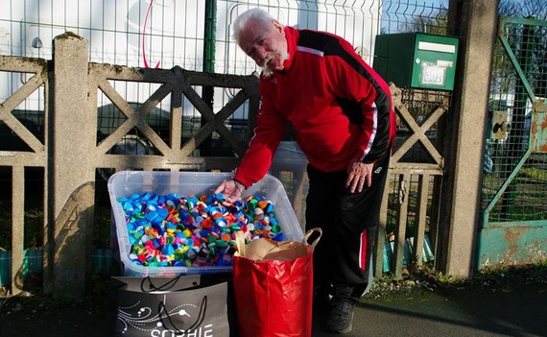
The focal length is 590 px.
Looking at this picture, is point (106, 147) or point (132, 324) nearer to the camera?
point (132, 324)

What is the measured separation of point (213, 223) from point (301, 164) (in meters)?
1.13

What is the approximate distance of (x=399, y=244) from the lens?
16.1 ft

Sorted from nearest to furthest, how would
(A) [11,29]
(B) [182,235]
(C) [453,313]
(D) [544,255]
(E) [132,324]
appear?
1. (E) [132,324]
2. (B) [182,235]
3. (C) [453,313]
4. (D) [544,255]
5. (A) [11,29]

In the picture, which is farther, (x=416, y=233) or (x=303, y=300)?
(x=416, y=233)

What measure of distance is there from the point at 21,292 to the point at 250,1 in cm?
460

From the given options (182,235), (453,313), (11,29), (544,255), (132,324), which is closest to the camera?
(132,324)

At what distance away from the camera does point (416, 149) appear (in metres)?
6.50

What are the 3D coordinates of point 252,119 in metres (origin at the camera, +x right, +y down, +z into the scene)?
(-0.16, -0.38, 4.55)

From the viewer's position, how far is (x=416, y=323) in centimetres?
417

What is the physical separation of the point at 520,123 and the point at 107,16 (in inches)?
185

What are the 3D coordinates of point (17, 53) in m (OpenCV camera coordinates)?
(-2.81, -1.26, 6.48)

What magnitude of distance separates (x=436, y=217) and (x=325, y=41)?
7.26ft

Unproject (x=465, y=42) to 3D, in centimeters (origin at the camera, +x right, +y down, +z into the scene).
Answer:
(158, -103, 478)

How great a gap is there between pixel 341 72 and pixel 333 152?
0.55 m

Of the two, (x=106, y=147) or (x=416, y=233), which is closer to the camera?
(x=106, y=147)

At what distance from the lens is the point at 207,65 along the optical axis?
4.79 metres

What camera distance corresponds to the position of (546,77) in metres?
5.24

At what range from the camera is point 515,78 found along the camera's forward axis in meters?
5.08

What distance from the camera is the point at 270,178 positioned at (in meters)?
4.15

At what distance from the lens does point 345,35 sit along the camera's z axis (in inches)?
247

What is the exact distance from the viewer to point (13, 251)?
13.4 feet

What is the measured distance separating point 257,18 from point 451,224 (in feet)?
8.62
